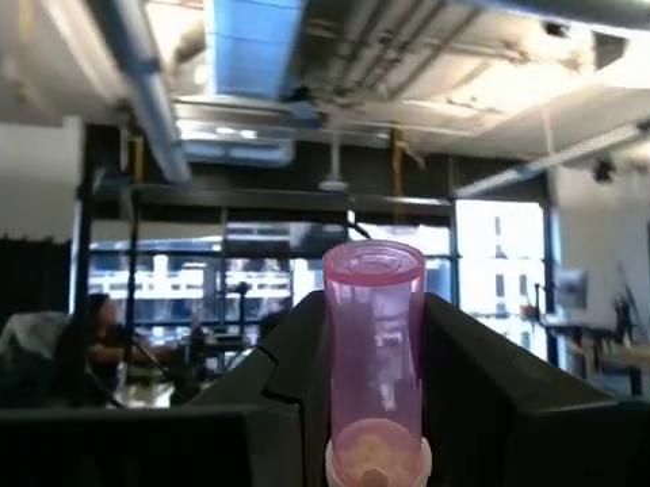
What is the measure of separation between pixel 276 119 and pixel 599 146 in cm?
278.8

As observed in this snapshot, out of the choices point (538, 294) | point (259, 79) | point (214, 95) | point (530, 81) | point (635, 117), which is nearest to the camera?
point (259, 79)

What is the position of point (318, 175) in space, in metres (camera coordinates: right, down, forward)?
(-0.061, -0.731, 4.739)

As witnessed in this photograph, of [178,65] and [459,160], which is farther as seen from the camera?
[459,160]

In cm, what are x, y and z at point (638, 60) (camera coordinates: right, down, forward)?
(179.1, -104.8, 242.8)

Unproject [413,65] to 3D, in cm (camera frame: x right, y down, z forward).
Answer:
(67.8, -135.9, 333.4)

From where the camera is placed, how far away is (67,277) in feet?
12.27

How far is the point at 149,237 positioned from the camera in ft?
14.50

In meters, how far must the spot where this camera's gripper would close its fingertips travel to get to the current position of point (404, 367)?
0.02

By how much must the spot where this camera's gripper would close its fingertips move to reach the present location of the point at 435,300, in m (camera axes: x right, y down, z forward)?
(0.010, -0.005, -0.011)

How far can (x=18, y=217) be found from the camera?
3718 mm

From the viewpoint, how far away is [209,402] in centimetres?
6.0

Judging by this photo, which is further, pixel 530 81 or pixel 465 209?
pixel 465 209

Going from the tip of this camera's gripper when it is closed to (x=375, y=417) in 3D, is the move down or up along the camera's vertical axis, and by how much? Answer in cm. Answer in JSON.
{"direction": "down", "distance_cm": 2.1}

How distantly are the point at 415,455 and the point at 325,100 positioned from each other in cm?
386.4

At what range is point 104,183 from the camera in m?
3.60

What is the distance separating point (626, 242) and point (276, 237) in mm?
3453

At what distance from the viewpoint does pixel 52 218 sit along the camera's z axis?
385.1cm

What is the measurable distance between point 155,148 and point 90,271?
4.216 feet

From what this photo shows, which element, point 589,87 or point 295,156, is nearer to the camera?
point 589,87

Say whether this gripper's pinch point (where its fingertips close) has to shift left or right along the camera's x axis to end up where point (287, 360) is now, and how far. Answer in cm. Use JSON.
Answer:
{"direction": "left", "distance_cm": 2.0}

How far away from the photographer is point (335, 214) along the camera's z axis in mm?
4707

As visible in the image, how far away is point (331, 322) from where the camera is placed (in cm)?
9.6

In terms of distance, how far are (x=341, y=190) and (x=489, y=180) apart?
1610 mm

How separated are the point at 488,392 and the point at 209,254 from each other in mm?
4549

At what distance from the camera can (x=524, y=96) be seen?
374.1cm

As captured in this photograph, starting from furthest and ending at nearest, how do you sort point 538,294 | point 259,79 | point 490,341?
point 538,294 → point 259,79 → point 490,341
